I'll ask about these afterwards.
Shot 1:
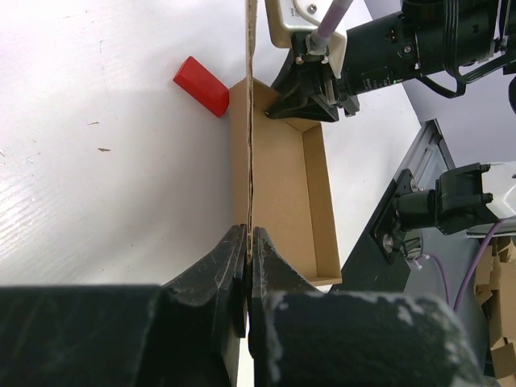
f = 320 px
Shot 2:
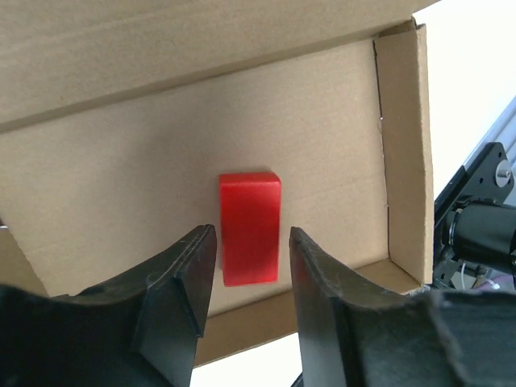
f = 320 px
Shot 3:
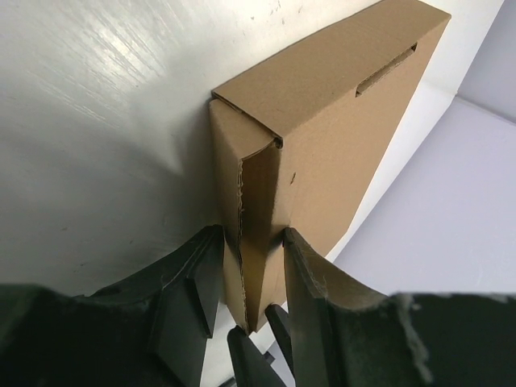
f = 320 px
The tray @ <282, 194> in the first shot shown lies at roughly 35.6 centimetres from the camera.
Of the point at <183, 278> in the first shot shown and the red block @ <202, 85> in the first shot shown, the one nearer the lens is the point at <183, 278> in the first shot shown.
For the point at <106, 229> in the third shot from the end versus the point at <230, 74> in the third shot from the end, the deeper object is the point at <230, 74> in the third shot from the end.
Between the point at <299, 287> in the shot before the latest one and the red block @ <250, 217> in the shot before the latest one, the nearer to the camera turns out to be the point at <299, 287> in the shot before the latest one.
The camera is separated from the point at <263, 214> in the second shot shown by 15.3 centimetres.
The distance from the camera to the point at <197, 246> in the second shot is 11.3 centimetres.
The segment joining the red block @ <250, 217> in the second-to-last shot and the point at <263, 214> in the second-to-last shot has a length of 0.6 centimetres.
